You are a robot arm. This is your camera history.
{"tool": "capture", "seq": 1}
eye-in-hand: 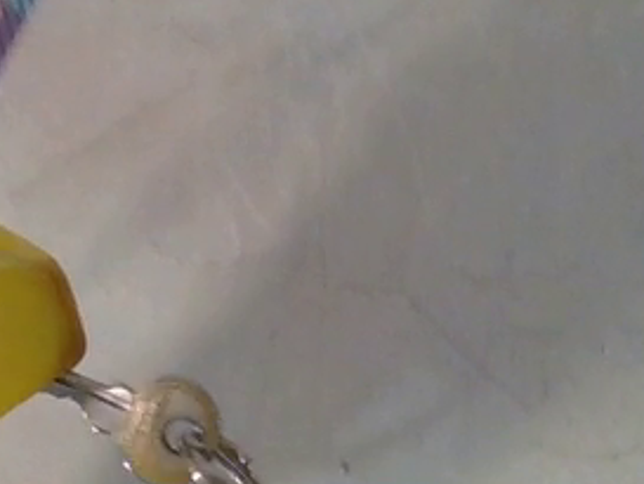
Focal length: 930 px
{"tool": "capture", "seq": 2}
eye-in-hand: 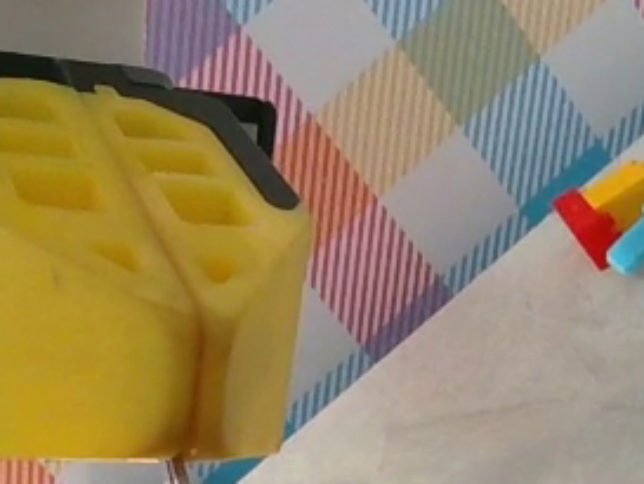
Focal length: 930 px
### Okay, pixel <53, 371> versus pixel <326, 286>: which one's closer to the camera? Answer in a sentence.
That's pixel <53, 371>.

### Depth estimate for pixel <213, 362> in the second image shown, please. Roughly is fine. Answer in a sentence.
It's roughly 92 mm from the lens.

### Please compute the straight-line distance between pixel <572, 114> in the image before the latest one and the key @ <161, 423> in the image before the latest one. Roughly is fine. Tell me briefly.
209 mm or so.

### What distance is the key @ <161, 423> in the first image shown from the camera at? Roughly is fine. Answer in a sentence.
I'd estimate 121 mm.

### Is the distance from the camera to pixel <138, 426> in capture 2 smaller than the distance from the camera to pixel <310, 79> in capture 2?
yes

